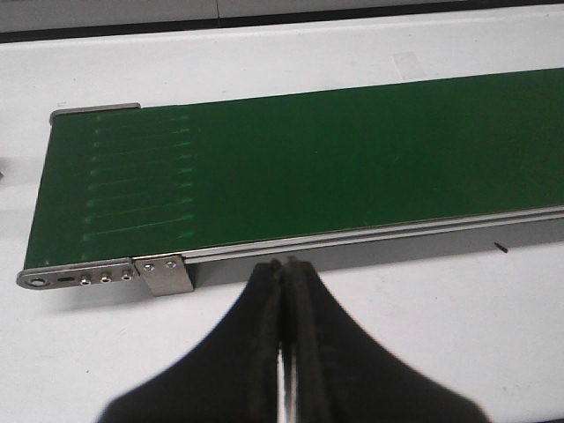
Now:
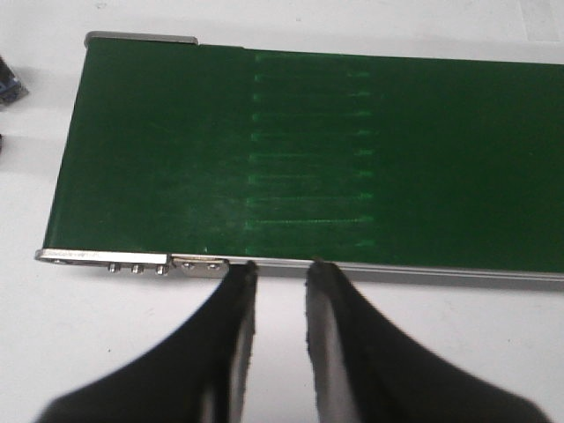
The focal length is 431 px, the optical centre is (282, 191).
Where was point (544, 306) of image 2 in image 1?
[456, 265]
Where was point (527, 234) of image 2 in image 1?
[412, 195]
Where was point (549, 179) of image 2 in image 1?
[421, 155]
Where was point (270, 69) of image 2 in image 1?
[198, 115]
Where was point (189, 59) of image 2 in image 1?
[134, 118]
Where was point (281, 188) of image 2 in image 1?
[217, 194]
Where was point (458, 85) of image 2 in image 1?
[342, 104]
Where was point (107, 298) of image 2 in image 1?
[81, 327]
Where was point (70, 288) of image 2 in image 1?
[48, 325]
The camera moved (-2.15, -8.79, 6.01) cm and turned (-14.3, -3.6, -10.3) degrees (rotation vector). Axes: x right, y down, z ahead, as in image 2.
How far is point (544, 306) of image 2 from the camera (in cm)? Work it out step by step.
Same point in image 1: (456, 265)
Lens distortion: small
Corrected for the turn = (456, 265) rotated by (14.3, 3.6, 10.3) degrees = (478, 190)
Parallax in y = 190 − 306 = -116 px
Pixels from centre = 190 − 191 = -1 px
Depth = (focal length × move down − pixels from centre × move ahead) / parallax = (431 × (-8.79) − (-1) × 6.01) / (-116) = (-3788.49 − (-6.01)) / (-116) = -3782.48 / (-116) = 32.6 cm
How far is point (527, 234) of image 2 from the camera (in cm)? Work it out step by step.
Same point in image 1: (412, 195)
Lens distortion: small
Corrected for the turn = (412, 195) rotated by (14.3, 3.6, 10.3) degrees = (452, 112)
Parallax in y = 112 − 234 = -122 px
Pixels from centre = 112 − 191 = -79 px
Depth = (focal length × move down − pixels from centre × move ahead) / parallax = (431 × (-8.79) − (-79) × 6.01) / (-122) = (-3788.49 − (-474.79)) / (-122) = -3313.7 / (-122) = 27.2 cm
